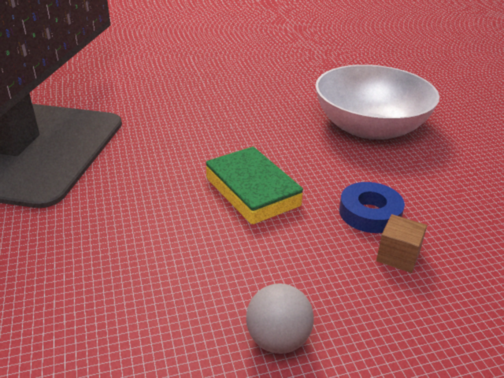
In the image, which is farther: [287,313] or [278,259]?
[278,259]

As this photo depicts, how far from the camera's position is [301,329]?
1.398 feet

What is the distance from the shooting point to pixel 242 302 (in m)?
0.501

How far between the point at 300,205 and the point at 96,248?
0.752ft

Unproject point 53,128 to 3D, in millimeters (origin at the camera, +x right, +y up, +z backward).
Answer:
(-270, 82, -733)

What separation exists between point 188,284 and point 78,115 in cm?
36.8

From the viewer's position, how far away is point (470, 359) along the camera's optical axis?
0.454m

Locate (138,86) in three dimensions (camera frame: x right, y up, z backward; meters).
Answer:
(-0.184, 0.166, -0.869)

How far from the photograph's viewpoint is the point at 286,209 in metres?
0.607

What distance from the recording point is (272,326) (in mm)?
422

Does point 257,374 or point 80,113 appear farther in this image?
point 80,113

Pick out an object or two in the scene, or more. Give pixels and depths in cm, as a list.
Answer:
- sponge [253,184]: 60.9 cm

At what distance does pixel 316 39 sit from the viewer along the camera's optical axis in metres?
1.055

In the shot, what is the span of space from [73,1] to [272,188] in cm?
39.8

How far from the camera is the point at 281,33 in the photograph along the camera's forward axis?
108.0cm

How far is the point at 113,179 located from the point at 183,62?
367mm

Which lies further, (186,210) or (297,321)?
(186,210)

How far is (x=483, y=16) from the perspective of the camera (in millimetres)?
1196
